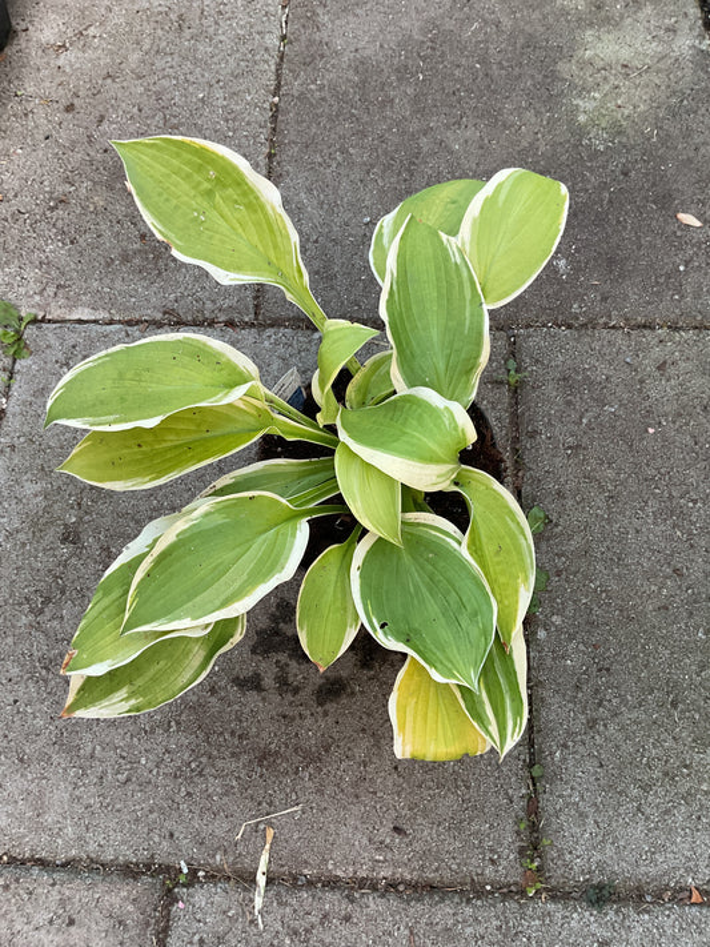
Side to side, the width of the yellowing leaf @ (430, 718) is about 0.070 m.
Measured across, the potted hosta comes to 0.369 m.
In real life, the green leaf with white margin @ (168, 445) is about 0.145 m long.
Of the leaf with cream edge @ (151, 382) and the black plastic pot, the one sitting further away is the black plastic pot.
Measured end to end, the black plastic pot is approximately 0.183 m.
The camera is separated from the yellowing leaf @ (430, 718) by 0.711 m.
